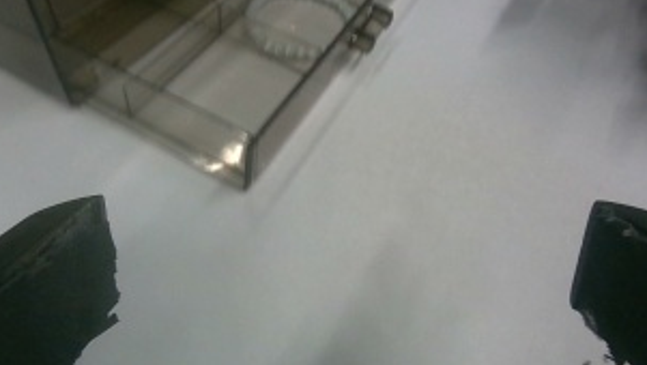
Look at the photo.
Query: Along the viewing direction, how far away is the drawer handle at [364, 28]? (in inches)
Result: 9.6 inches.
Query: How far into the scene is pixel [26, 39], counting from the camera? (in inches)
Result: The depth is 7.4 inches.
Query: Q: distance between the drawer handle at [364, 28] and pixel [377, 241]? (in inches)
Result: Just about 4.6 inches.
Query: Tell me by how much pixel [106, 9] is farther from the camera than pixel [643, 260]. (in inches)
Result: About 5.1 inches.
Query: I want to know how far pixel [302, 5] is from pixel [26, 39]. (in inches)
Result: Best guess: 5.9 inches.
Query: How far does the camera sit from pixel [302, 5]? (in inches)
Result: About 11.0 inches.
